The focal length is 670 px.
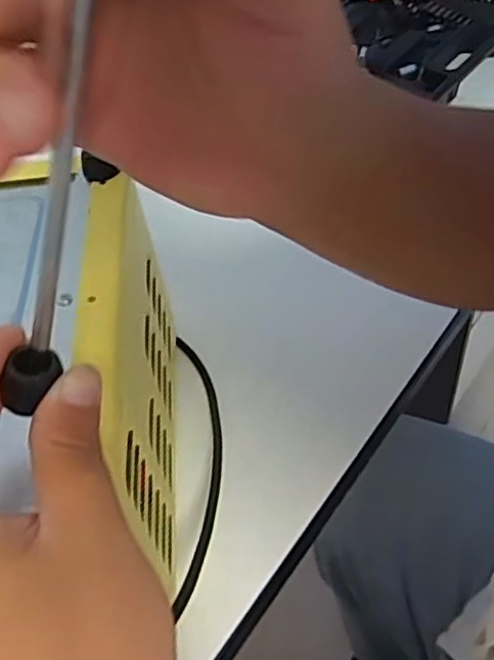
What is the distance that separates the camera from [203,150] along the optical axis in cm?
16.8

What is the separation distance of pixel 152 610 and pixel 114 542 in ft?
0.06

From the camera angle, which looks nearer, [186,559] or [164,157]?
[164,157]

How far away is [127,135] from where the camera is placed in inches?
6.79

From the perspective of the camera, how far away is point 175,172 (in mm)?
175

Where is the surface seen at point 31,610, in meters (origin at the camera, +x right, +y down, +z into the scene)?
(-0.048, 0.061, 0.155)

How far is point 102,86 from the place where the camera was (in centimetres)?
16.6

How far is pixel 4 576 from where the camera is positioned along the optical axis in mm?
156

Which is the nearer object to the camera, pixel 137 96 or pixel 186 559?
pixel 137 96

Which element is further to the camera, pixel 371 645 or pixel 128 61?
pixel 371 645

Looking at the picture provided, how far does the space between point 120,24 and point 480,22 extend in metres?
0.63

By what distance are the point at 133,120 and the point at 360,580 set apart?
0.55 metres

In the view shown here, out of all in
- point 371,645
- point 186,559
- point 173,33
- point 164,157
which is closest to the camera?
point 173,33

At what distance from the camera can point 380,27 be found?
2.288 ft

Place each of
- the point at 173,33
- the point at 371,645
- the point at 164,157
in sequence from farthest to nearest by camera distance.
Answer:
the point at 371,645 → the point at 164,157 → the point at 173,33

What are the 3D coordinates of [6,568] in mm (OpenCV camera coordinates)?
(-54, 52, 156)

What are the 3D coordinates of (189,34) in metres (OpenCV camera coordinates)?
(-0.013, -0.069, 0.149)

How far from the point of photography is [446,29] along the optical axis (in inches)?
27.12

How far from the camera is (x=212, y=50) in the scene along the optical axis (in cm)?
14.9

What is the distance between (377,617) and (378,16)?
23.62 inches

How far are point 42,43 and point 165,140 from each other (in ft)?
0.12

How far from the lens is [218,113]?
6.29 inches

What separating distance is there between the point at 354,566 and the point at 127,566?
0.49m
